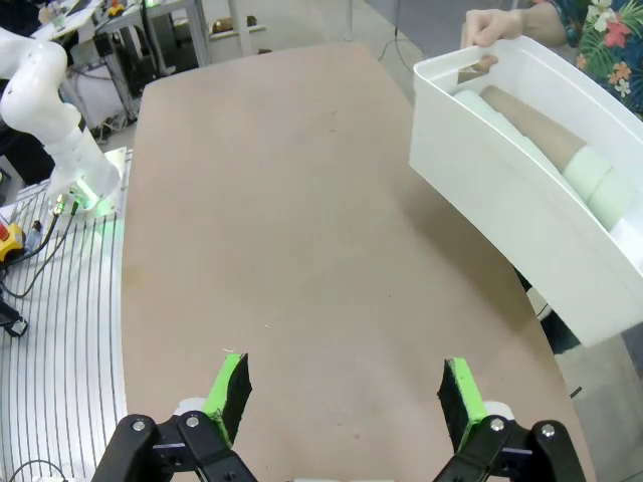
point 233,182 depth (from camera): 0.619 m.
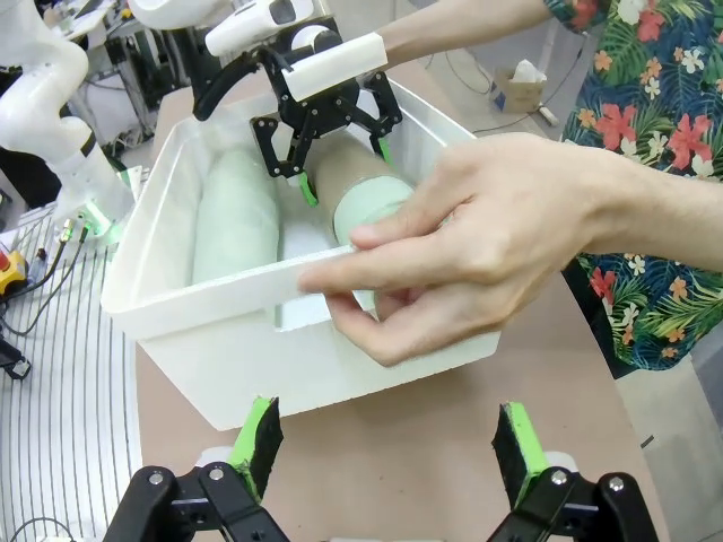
point 69,154 depth (from camera): 0.617 m.
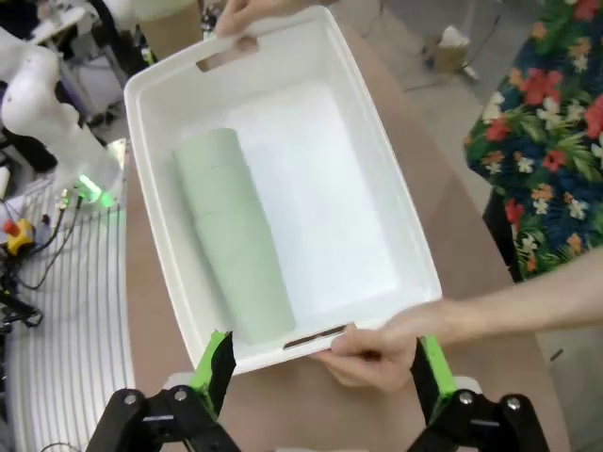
point 484,31 depth (from camera): 2.391 m.
